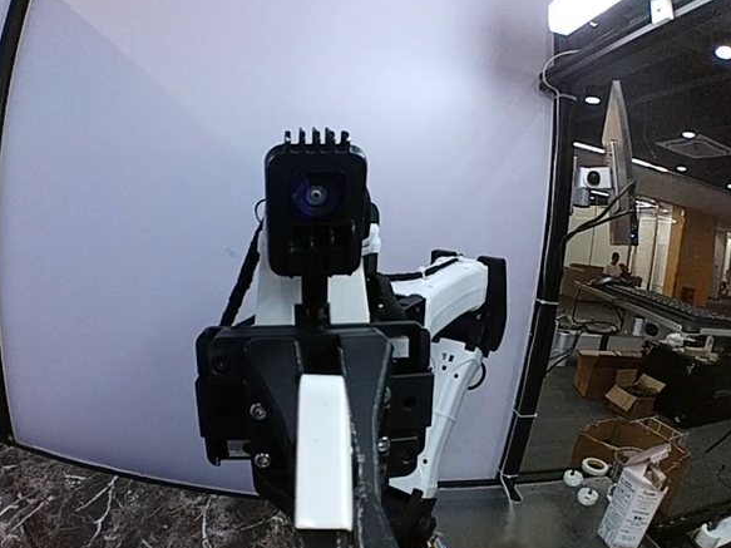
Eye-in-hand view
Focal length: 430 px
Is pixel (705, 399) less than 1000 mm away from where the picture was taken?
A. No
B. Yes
A. No
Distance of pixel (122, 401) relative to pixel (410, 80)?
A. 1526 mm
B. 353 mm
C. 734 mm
C. 734 mm
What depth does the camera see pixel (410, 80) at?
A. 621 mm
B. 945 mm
A. 621 mm
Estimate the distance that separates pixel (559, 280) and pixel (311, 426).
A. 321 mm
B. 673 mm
B. 673 mm
